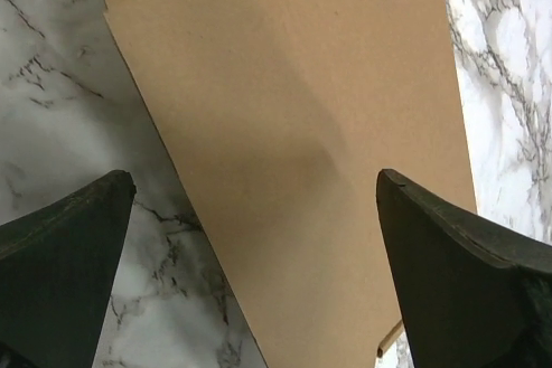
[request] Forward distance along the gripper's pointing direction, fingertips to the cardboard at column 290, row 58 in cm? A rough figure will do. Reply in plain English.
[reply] The axial distance from the jaws to the cardboard is 3 centimeters.
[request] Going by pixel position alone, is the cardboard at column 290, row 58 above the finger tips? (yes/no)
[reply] Yes.
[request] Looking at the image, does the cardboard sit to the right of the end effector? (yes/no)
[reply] yes
